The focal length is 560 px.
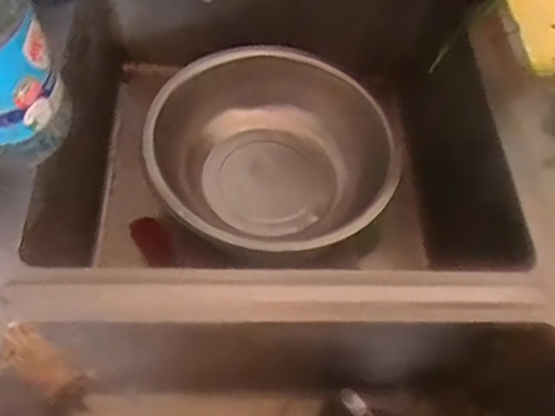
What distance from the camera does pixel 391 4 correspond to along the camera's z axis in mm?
782

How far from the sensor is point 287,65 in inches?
32.52

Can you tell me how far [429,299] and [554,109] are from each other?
733mm

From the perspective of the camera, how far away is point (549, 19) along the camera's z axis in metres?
1.053

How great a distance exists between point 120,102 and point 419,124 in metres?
0.478

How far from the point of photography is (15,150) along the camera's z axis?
21.03 inches

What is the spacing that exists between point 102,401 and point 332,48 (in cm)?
61.4

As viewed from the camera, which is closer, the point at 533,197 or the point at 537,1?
the point at 533,197

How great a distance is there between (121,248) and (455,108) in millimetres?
495

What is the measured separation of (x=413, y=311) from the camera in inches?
20.37

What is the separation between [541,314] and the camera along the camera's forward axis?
0.529 m

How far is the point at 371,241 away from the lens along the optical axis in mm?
850

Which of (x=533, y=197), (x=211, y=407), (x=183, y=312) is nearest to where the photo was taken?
(x=183, y=312)

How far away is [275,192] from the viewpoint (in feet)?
2.790

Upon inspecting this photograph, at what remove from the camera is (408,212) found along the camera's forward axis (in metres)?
0.838

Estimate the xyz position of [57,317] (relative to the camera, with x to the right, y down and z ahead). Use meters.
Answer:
(-0.189, 0.094, 0.479)

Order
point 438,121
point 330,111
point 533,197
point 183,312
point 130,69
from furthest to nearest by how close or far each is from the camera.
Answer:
point 130,69
point 330,111
point 438,121
point 533,197
point 183,312

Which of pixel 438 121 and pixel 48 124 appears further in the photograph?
pixel 438 121

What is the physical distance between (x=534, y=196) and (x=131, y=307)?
1.385 feet

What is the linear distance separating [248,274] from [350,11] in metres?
0.483

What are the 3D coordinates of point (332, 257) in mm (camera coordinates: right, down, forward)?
(83, 75, 848)

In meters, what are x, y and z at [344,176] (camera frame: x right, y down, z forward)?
(0.099, -0.046, 0.827)

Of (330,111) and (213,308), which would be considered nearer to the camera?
(213,308)
